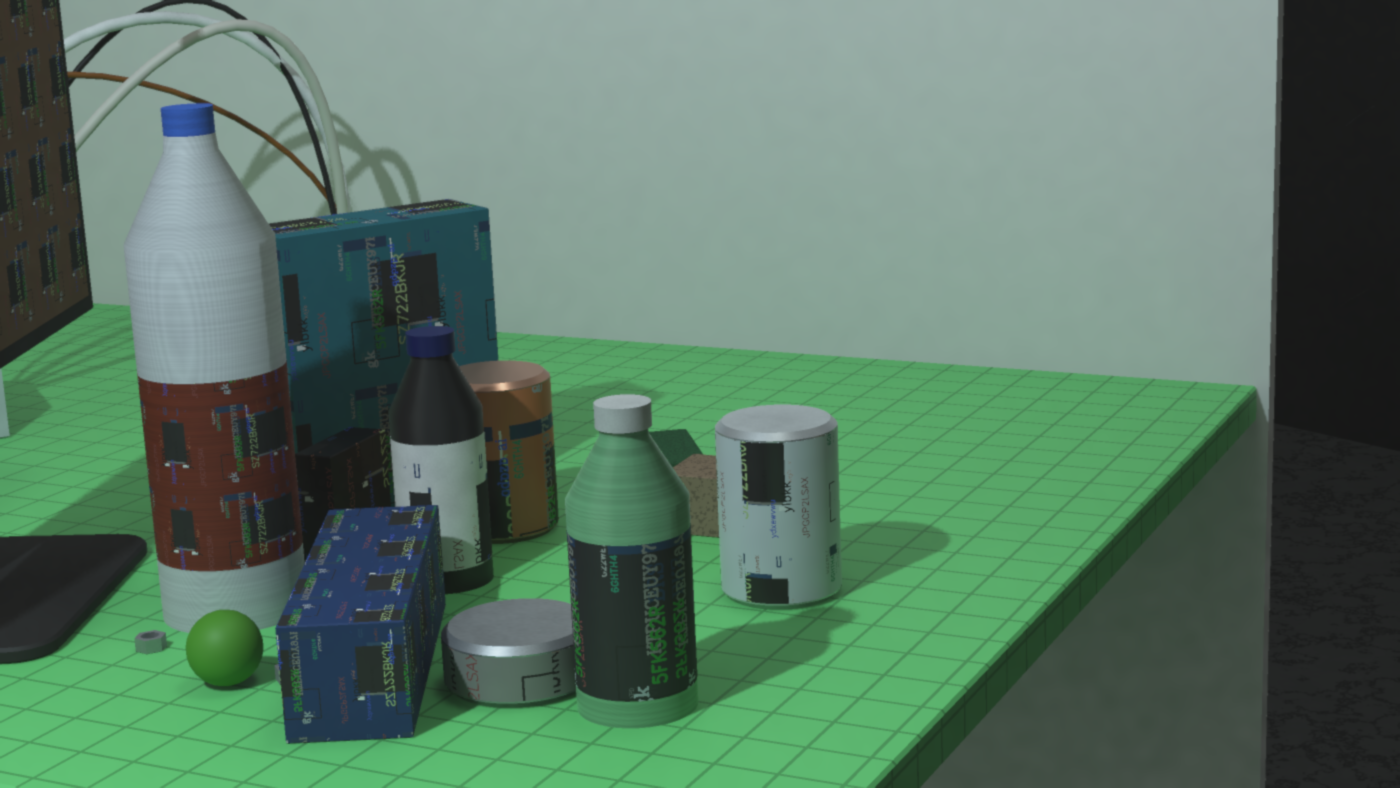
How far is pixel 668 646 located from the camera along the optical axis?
1.150 metres

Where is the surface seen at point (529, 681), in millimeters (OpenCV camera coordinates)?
(-91, 154, 1182)

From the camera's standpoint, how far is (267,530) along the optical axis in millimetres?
1317

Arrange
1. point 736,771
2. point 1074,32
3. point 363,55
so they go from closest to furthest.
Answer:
point 736,771
point 1074,32
point 363,55

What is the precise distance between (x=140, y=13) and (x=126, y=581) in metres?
0.619

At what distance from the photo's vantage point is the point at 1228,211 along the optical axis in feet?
5.799

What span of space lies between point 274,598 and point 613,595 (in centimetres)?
28.6

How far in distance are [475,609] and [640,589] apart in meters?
0.143

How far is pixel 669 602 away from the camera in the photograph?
114.5cm

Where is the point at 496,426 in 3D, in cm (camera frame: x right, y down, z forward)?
(-13.3, 2.1, 144.5)

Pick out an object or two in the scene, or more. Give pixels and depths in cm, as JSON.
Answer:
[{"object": "box", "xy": [341, 477], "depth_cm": 142.4}, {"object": "can", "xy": [778, 506], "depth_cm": 130.2}]

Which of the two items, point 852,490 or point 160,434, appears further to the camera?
point 852,490

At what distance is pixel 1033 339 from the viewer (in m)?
1.868

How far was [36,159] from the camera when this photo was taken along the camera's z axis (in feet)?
4.959

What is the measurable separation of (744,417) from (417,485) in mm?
207

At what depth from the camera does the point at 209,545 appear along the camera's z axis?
4.286ft

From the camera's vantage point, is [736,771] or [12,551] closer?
[736,771]

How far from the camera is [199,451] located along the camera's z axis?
1292 mm
